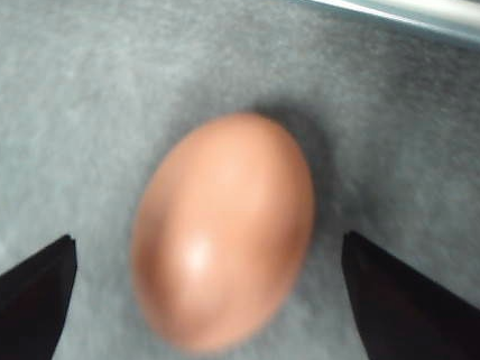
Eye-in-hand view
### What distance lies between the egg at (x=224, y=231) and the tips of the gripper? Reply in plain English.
Measured from the fingertips, the egg at (x=224, y=231) is 8 mm away.

